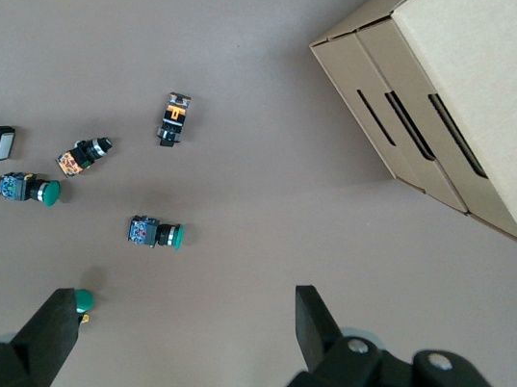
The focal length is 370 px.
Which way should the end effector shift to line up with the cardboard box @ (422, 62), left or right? Right, as far as I can tell.
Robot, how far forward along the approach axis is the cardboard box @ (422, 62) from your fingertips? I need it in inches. Something like 5in.
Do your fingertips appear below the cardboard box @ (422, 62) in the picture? Yes.
